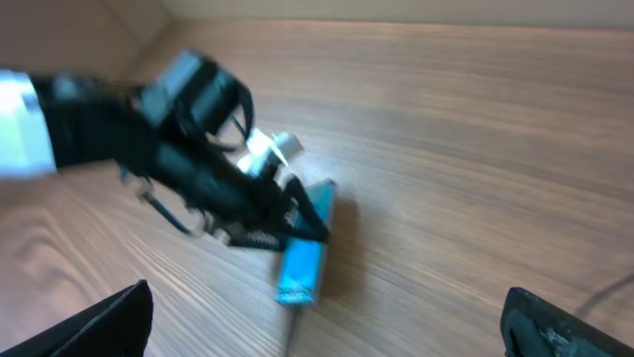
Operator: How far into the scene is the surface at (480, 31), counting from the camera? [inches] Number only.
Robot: 20.4
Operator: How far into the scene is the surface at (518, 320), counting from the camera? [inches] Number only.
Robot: 3.4
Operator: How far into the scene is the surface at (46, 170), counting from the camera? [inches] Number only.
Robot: 10.4
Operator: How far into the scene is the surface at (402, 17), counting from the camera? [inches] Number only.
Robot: 23.2
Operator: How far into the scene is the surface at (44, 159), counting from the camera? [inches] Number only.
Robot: 10.2
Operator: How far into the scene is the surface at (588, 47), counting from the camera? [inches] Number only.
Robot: 17.1
